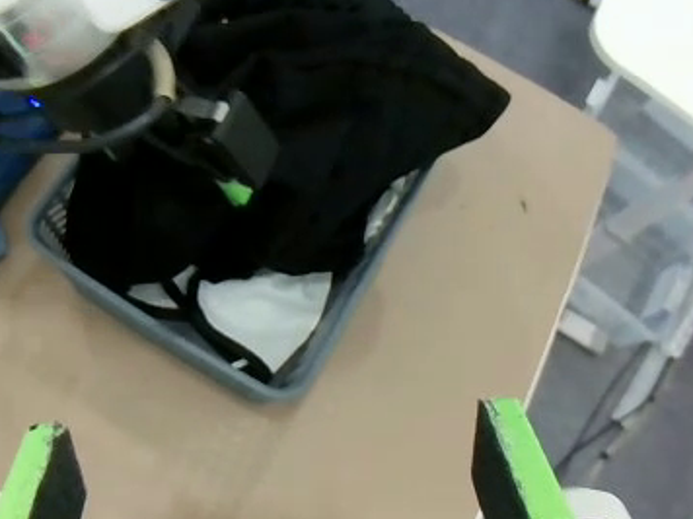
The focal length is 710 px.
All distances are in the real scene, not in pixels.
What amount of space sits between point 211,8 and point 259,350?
0.878 ft

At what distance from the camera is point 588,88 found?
6.153ft

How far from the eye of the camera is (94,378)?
0.542 metres

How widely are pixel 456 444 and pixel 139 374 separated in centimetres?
27.1

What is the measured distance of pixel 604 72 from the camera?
1.912 meters

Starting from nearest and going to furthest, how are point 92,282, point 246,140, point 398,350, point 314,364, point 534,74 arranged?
point 246,140 < point 92,282 < point 314,364 < point 398,350 < point 534,74

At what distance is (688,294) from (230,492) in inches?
57.38

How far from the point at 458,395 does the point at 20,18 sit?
1.581 feet

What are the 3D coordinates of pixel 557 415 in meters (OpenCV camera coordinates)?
(0.505, 0.370, 1.614)

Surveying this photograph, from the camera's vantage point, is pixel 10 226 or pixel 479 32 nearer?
pixel 10 226

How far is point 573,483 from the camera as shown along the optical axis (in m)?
1.517

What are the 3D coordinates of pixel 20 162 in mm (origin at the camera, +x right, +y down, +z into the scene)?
(-280, -83, 562)

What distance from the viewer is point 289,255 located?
510 mm

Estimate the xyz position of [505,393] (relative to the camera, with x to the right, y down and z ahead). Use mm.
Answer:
(140, 118, 608)

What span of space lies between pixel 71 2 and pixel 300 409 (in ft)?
1.355

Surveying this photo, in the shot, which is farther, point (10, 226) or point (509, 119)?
point (509, 119)

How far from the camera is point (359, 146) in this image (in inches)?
18.09

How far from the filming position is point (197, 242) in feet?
1.592

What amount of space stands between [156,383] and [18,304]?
0.445 ft

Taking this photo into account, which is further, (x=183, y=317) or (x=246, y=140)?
(x=183, y=317)

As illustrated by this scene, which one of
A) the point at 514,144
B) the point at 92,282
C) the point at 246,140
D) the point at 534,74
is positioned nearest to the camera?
the point at 246,140

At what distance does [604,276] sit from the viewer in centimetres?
170.6

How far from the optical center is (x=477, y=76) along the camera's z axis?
0.490 metres
